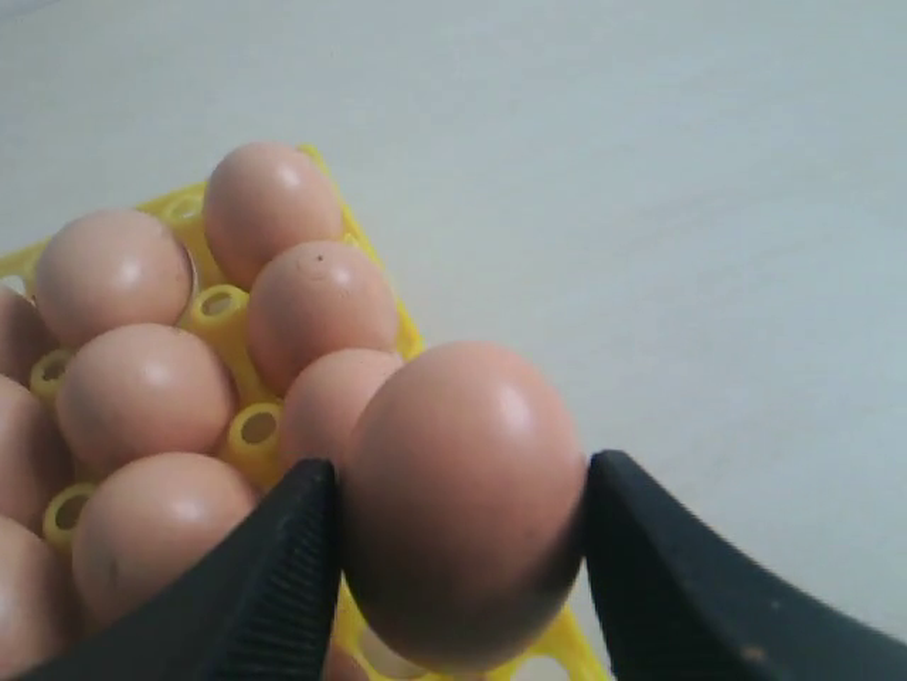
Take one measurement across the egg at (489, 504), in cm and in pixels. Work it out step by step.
Real size ≈ 3.6 cm
Endpoints: (343, 510), (580, 501)
Size in the image = sqrt((580 - 343)^2 + (510 - 501)^2) = 237 px
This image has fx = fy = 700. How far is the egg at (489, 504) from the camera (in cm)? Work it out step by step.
Depth = focal length * real size / size in the image = 700 * 3.6 / 237 = 10.6 cm
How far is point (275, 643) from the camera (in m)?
0.08
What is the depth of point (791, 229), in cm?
26.4
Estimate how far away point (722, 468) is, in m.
0.21
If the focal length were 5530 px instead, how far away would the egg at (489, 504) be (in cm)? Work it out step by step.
Depth = focal length * real size / size in the image = 5530 * 3.6 / 237 = 84.0 cm
